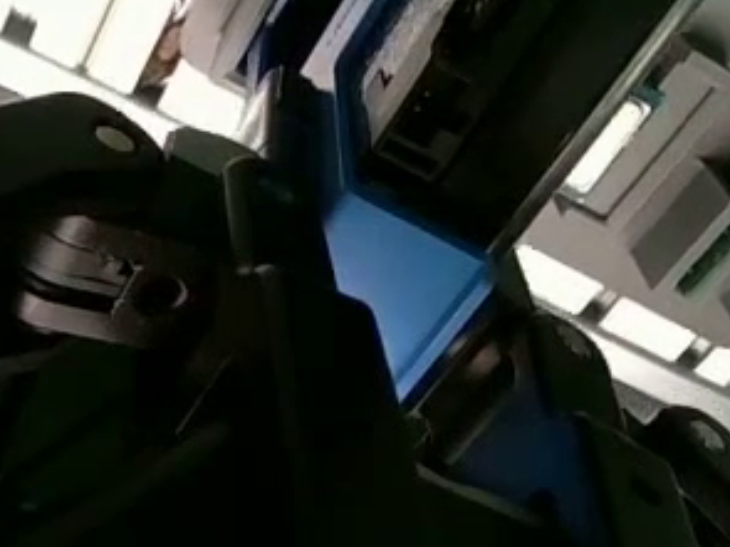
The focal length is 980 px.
need distance the surface at (162, 466) to the surface at (251, 6)
Use centimeters. Tell me briefly.
Around 18.4 cm, point to point.

need distance the surface at (397, 236) to the surface at (320, 525)
Use centimeters. Tell me briefly.
Around 5.9 cm, point to point.

need distance the surface at (726, 523) to the surface at (394, 157)
Use centimeters. Tell me briefly.
Around 6.0 cm, point to point.

the surface at (214, 280) further than 24 cm from cam
No.

Estimate the camera's range to the surface at (726, 523). Use centimeters. Tell me briefly.
Approximately 11.3 cm.

Distance of the surface at (162, 466) from the lens (centimeters)? Tell me briefly.
Around 8.0 cm.

How far back from the lens is the surface at (320, 525) (centimeters)? Tell me briefly.
It's roughly 7.1 cm from the lens.

I'd like the distance from the camera to the surface at (394, 157). Use centimeters. Tell me briefly.
I'd say 13.2 cm.

